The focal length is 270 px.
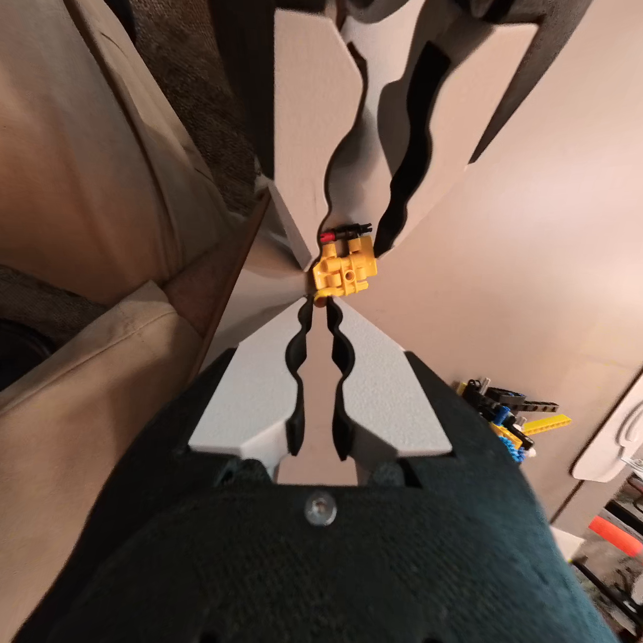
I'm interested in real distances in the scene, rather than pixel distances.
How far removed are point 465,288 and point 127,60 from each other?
312mm

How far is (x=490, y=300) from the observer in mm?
220

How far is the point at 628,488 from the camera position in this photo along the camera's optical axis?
275.6 centimetres

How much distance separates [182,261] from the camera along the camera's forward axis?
0.754 ft

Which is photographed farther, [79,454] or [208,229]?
[208,229]

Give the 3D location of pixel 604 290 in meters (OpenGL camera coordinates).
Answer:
(0.281, 0.031, -0.268)

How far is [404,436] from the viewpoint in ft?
0.218

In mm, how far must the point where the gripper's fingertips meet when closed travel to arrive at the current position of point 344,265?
22

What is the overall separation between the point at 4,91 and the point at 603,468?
0.756 m

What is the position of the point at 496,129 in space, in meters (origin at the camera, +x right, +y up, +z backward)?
(0.063, 0.069, -0.098)

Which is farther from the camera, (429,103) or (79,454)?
(79,454)

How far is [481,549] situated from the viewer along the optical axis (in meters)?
0.045

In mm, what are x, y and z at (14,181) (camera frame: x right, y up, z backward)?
(-183, 83, -161)

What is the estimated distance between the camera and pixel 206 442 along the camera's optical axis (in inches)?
2.55

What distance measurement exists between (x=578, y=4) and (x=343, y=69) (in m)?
0.064

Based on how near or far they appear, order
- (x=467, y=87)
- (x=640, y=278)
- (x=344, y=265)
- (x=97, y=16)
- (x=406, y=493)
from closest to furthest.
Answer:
1. (x=406, y=493)
2. (x=467, y=87)
3. (x=344, y=265)
4. (x=97, y=16)
5. (x=640, y=278)

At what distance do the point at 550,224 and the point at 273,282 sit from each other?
0.732ft

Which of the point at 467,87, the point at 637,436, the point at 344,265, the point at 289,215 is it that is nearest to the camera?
the point at 467,87

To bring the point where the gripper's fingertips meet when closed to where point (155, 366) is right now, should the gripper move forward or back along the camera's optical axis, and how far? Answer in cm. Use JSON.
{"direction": "forward", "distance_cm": 3.5}

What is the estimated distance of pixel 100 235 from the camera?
19.2 centimetres

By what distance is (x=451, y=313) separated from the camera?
0.211 m

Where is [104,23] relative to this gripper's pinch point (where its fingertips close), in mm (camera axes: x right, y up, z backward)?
(-162, 208, -49)

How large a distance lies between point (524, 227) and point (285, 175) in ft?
0.663

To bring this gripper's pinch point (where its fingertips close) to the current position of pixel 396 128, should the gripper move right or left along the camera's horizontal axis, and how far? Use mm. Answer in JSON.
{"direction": "right", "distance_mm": 34}

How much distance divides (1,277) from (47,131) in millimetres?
789

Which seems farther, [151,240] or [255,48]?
[151,240]

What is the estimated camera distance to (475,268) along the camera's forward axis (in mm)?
203
